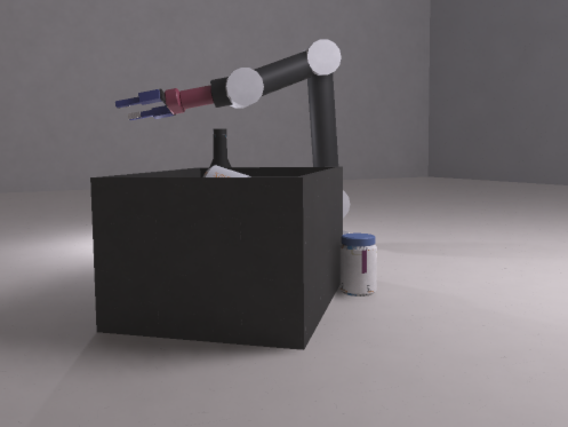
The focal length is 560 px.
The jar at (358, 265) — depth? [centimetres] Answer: 97.2
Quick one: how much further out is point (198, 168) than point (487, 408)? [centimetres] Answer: 56.3
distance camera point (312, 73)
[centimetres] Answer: 140.4
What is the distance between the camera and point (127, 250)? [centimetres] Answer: 76.5
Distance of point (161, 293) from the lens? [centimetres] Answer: 76.1
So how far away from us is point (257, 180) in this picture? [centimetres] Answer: 71.3
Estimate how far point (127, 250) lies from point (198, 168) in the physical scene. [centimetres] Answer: 39.4
